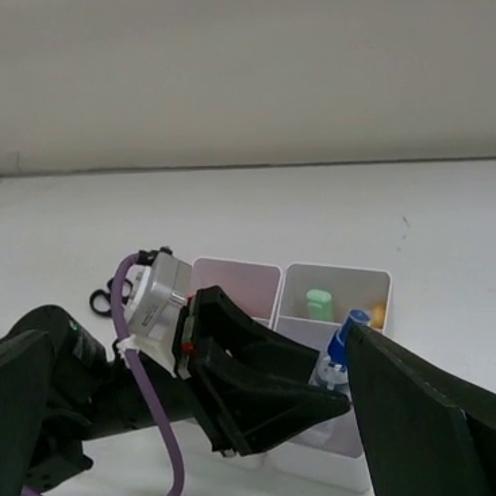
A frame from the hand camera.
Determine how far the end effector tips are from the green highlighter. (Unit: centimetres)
Roughly 34.0 centimeters.
